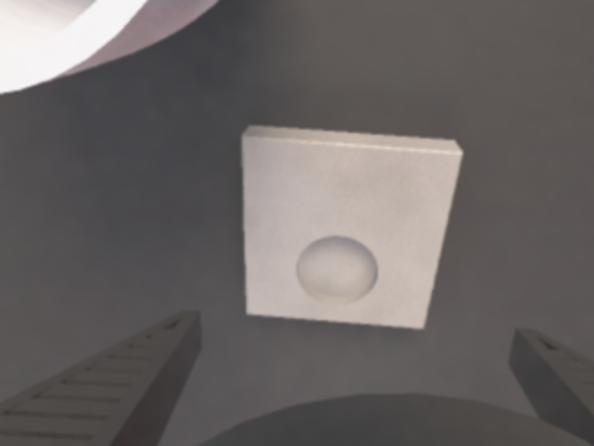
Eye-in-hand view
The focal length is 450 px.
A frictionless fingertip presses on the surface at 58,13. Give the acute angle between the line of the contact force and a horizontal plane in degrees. 8 degrees.
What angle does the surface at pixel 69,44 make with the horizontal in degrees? 0 degrees.
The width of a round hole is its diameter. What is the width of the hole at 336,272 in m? 0.03 m.
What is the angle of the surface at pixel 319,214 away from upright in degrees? 90 degrees.
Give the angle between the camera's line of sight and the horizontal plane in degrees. 63 degrees.
